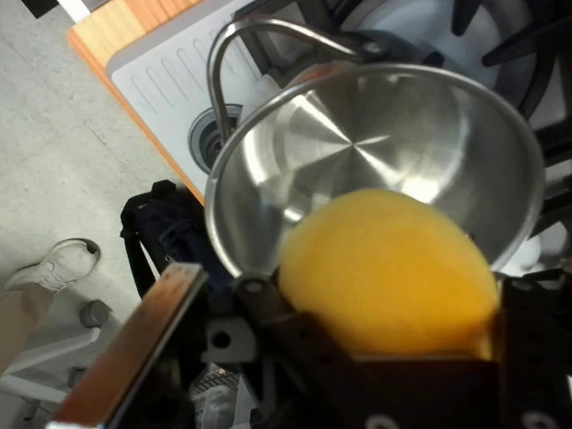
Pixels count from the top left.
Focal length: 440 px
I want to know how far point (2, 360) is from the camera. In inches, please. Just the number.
39
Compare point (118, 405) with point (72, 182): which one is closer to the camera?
point (118, 405)
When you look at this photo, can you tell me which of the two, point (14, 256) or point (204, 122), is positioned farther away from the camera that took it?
point (14, 256)
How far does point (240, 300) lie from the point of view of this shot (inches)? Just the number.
5
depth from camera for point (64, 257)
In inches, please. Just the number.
44
